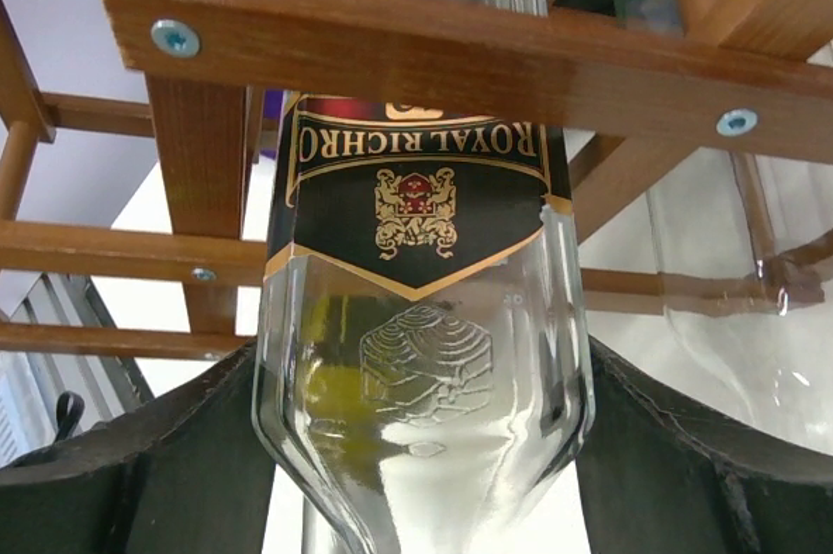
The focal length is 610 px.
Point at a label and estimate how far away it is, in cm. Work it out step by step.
Pixel: (417, 187)
Opposite edges: (275, 185), (540, 220)
Size in the image = sqrt((540 - 275)^2 + (220 - 185)^2) = 267 px
Actual size: about 5.4 cm
Depth = focal length * actual size / size in the image = 610 * 5.4 / 267 = 12.3 cm
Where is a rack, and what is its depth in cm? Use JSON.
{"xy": [579, 73], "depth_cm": 10.8}
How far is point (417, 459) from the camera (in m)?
0.103
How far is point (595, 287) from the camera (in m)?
0.213
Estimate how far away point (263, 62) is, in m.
0.104
